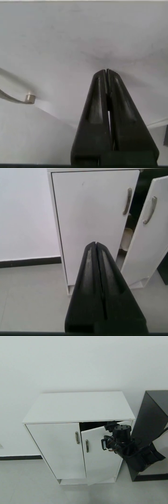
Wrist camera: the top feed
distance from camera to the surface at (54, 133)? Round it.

95 cm

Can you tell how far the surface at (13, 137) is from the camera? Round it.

96 cm

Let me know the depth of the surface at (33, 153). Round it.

92 cm

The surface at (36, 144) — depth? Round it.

94 cm

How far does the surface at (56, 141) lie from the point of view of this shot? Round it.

93 cm

